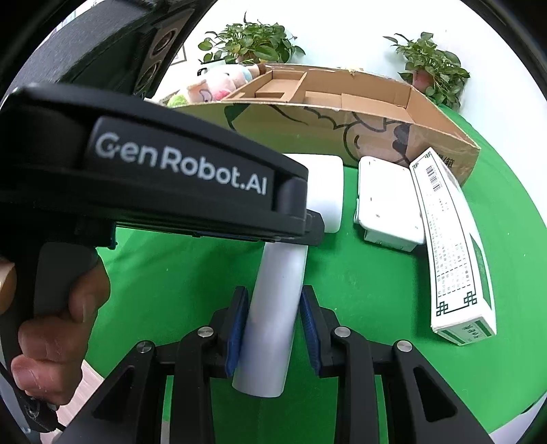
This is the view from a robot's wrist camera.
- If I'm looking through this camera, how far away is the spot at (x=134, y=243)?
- approx. 17.6 cm
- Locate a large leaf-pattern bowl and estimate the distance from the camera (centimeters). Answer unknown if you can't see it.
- unknown
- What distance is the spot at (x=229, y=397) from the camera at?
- approx. 10.6 cm
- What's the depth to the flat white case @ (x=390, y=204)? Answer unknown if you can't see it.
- approx. 16.2 cm
